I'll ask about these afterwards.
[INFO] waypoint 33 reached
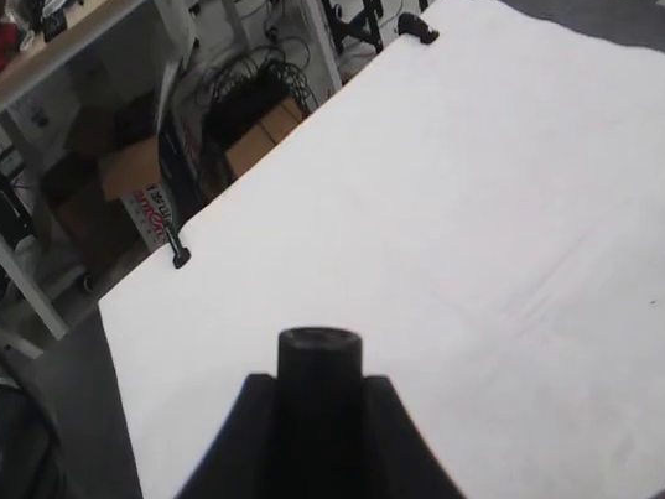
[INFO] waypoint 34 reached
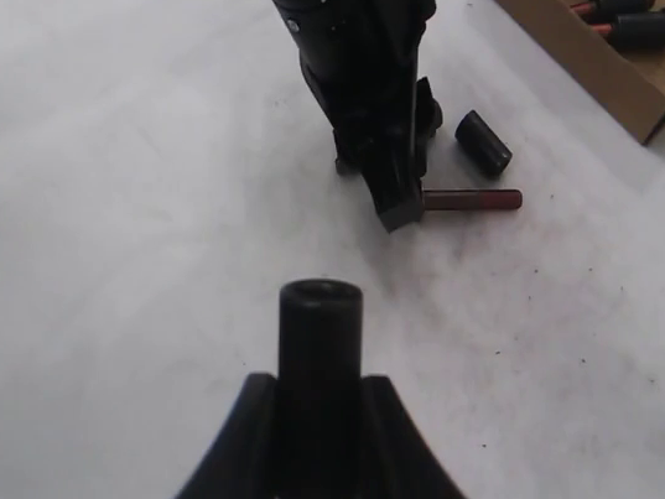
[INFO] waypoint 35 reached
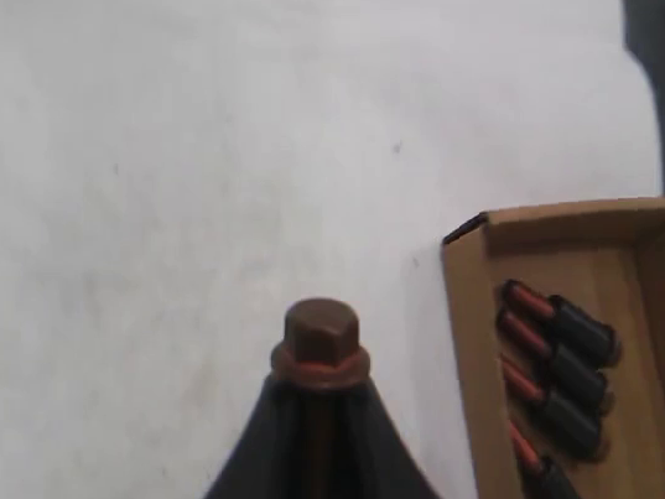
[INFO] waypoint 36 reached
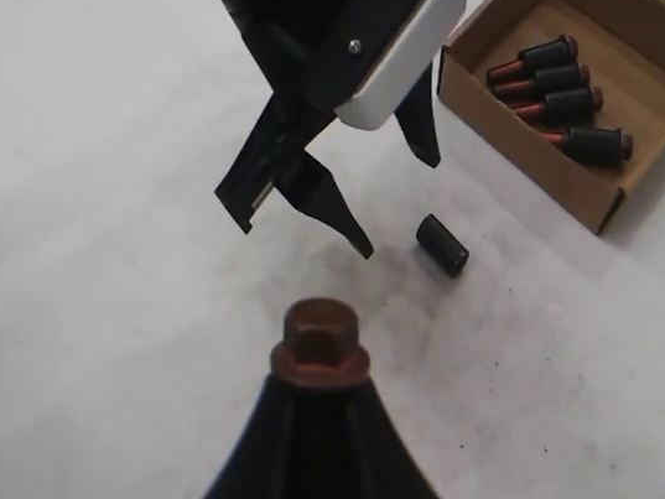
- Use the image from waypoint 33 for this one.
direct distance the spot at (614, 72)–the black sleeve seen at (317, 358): 22 inches
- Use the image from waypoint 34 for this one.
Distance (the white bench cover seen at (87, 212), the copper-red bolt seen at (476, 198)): 9 inches
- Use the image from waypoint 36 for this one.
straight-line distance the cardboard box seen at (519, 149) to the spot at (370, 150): 4 inches
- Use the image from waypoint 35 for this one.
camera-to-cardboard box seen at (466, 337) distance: 11 inches
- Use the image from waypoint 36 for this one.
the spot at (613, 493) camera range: 13 inches
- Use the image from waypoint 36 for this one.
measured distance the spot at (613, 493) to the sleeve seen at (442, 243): 6 inches
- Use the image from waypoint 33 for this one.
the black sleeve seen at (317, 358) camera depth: 4 inches
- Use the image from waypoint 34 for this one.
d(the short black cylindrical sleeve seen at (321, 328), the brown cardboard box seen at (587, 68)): 14 inches
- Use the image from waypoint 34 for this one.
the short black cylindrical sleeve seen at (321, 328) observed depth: 4 inches
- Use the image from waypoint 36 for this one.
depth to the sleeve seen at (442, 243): 15 inches
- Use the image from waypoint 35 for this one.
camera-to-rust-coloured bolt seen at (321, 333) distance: 4 inches
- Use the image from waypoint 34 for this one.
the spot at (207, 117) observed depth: 15 inches
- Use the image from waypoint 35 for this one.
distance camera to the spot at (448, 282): 12 inches
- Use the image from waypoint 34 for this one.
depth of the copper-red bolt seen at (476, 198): 14 inches
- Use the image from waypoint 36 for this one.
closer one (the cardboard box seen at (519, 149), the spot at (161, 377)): the spot at (161, 377)
